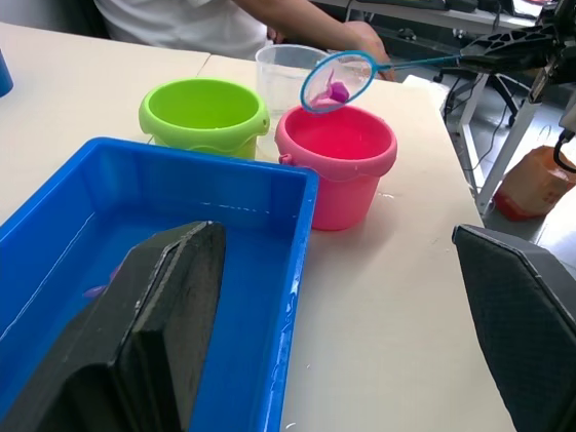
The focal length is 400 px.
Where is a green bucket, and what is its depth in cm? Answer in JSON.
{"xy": [197, 114], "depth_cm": 42.9}
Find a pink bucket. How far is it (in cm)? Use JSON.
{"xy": [347, 145], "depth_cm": 43.4}
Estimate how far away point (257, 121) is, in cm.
38.8
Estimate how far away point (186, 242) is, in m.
0.074
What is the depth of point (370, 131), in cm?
42.2
